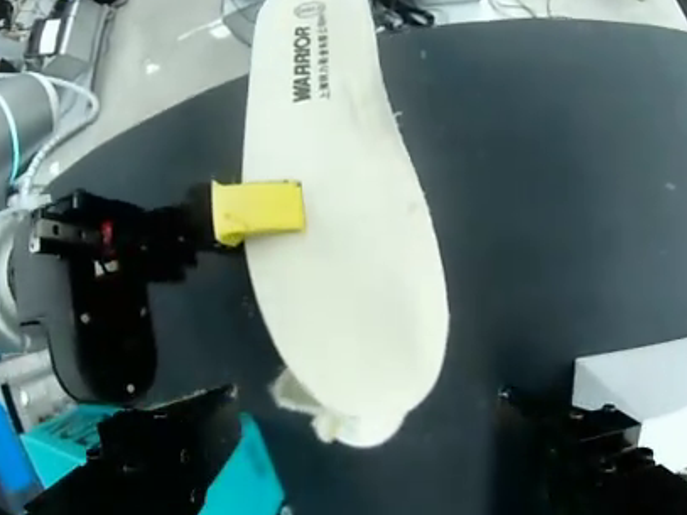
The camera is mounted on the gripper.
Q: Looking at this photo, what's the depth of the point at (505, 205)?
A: That's 12.1 in.
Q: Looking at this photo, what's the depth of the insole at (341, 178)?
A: That's 6.2 in.
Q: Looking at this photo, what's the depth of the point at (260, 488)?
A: That's 13.5 in.
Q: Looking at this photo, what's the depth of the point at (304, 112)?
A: That's 6.4 in.
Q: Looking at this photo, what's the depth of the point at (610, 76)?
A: That's 10.5 in.
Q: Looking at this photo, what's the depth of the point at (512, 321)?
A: That's 12.3 in.
